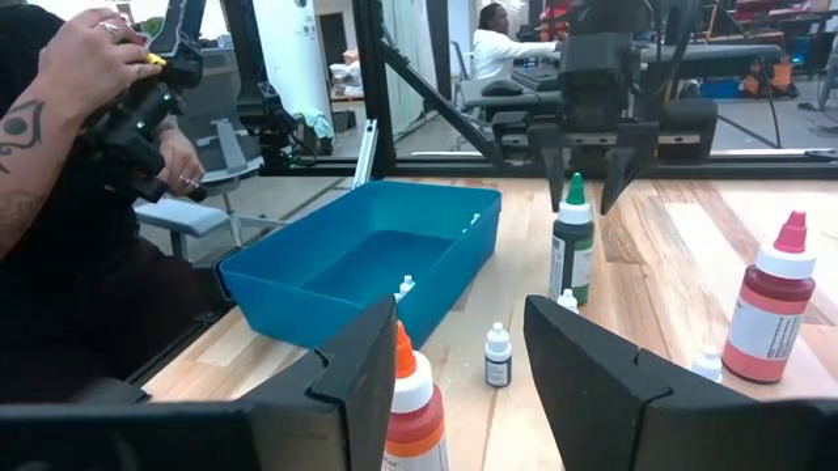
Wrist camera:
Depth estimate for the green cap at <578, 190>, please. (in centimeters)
~33.9 centimeters
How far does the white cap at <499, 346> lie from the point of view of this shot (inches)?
~11.7 inches
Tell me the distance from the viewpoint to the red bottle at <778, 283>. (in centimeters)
~26.2 centimeters
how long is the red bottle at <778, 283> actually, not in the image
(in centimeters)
~11.8 centimeters
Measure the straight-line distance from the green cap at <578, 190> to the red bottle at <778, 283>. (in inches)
~5.5 inches
